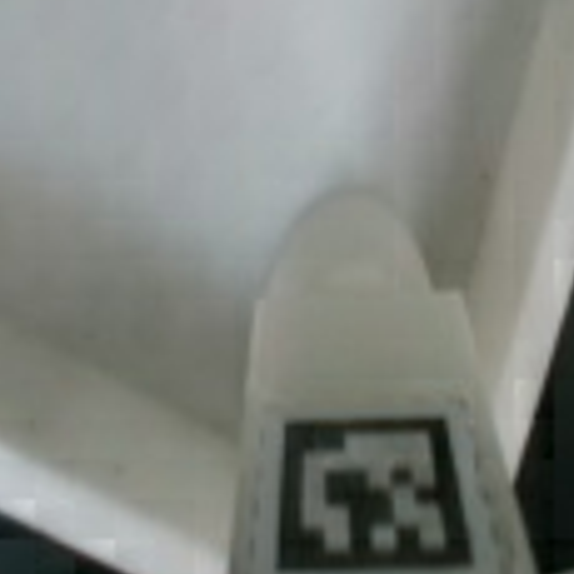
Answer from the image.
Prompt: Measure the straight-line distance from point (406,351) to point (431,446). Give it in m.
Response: 0.014 metres

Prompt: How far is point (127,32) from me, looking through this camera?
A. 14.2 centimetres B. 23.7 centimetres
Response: A

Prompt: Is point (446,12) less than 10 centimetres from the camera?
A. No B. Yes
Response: A

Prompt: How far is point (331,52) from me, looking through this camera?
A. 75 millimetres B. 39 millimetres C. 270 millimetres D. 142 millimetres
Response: D

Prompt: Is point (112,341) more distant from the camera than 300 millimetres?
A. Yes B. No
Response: B

